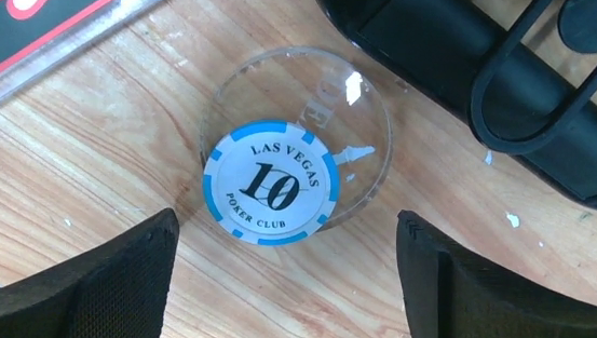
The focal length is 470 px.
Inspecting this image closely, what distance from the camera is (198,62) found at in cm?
13.5

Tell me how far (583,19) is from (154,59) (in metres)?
0.11

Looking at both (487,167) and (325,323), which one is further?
(325,323)

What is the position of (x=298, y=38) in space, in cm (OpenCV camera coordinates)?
(0.0, -3.8, 13.3)

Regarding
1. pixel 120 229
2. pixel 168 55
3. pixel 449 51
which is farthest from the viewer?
pixel 120 229

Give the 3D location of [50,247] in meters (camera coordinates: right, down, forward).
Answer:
(-0.084, 0.027, 0.158)

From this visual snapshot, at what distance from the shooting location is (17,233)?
0.16 metres

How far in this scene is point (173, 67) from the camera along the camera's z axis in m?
0.14

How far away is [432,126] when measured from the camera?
14.3cm

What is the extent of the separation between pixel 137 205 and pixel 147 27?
2.26 inches

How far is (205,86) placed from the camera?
0.452ft

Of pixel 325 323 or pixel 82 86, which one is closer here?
pixel 82 86

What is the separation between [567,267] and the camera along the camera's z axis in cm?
16.7

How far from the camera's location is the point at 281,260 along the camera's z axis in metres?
0.16

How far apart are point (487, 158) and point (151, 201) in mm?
110

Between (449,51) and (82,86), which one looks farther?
(82,86)

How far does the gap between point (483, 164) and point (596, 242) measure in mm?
56

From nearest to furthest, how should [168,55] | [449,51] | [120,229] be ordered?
1. [449,51]
2. [168,55]
3. [120,229]

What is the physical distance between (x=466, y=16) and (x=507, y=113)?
0.091ft

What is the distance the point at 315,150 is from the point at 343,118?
0.02 meters

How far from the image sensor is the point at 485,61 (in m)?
0.11

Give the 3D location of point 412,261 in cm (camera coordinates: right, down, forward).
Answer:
(3.1, 2.5, 12.7)

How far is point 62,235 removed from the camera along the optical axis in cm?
15.6
